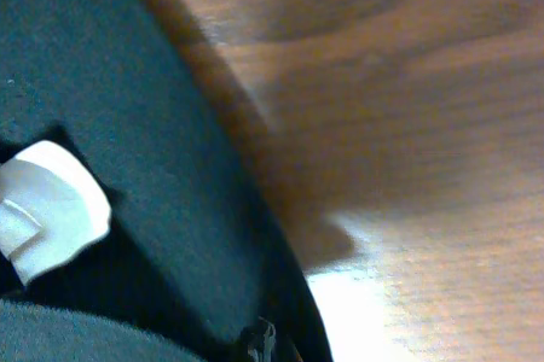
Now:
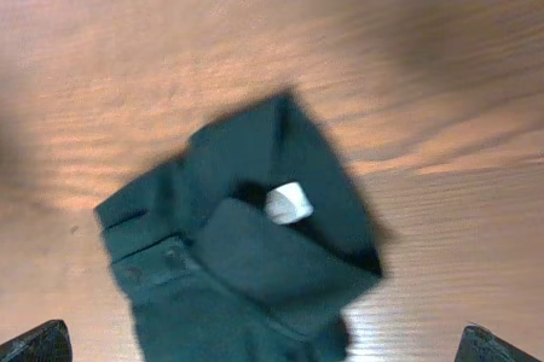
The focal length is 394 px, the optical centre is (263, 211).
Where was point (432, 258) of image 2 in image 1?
[451, 290]
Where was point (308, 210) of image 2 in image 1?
[114, 217]
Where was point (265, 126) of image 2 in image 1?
out of view
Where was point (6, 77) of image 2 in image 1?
out of view
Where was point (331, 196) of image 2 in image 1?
[175, 167]
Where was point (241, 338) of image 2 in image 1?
out of view
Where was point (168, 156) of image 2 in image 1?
out of view
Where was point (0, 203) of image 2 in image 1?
out of view
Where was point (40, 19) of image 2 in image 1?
out of view
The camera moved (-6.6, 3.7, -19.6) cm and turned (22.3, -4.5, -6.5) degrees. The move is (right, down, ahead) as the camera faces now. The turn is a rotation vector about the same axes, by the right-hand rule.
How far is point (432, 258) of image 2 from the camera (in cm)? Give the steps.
Match in image 1: (451, 290)
Lens distortion: small
Corrected for the turn = (451, 290) rotated by (-22.3, 4.5, 6.5) degrees = (510, 512)
Parallax in y = 512 − 258 = 254 px
Pixels from centre = 512 − 211 = 301 px
Depth = (focal length × move down − pixels from centre × move ahead) ÷ parallax = (394 × 3.7 − 301 × (-19.6)) ÷ 254 = (1457.8 − (-5899.6)) ÷ 254 = 7357.4 ÷ 254 = 29.0 cm
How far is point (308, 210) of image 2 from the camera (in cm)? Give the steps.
Match in image 1: (114, 217)
Lens distortion: small
Corrected for the turn = (114, 217) rotated by (-22.3, 4.5, 6.5) degrees = (130, 360)
Parallax in x = 130 − 308 = -178 px
Pixels from centre = 130 − 263 = -133 px
Depth = (focal length × move right − pixels from centre × move ahead) ÷ parallax = (394 × (-6.6) − (-133) × (-19.6)) ÷ (-178) = (-2600.4 − 2606.8) ÷ (-178) = -5207.2 ÷ (-178) = 29.3 cm
